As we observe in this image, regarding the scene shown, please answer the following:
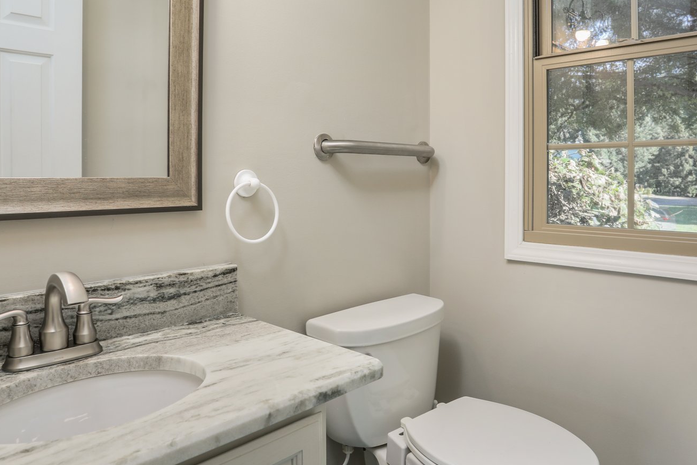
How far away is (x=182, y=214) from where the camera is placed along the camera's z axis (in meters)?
1.22

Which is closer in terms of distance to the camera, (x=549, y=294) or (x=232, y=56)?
(x=232, y=56)

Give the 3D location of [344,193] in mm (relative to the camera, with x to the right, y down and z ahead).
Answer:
(-10, -126, 1578)

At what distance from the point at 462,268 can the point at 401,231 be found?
0.26 meters

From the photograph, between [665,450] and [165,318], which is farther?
[665,450]

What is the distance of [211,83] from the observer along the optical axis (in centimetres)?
124

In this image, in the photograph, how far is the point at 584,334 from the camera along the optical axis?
1526 millimetres

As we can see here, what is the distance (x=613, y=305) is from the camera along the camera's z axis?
1.46 m

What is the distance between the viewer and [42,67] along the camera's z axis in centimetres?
100

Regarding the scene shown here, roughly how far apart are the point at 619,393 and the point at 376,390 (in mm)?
716

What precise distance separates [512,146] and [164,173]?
106cm

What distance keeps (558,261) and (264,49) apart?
107 centimetres

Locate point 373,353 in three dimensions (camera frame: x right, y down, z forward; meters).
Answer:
(0.07, 0.32, 1.39)

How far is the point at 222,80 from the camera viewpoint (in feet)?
4.14

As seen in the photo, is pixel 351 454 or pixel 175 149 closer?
pixel 175 149

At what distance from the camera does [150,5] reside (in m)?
1.11

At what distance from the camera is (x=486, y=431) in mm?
1271

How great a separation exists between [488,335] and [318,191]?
79cm

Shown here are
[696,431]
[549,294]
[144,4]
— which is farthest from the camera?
[549,294]

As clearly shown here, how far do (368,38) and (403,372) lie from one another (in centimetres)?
104

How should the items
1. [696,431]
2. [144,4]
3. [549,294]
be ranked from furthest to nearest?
[549,294]
[696,431]
[144,4]

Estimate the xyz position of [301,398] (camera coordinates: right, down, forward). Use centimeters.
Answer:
(-7, 25, 82)

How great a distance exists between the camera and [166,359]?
1.00 meters
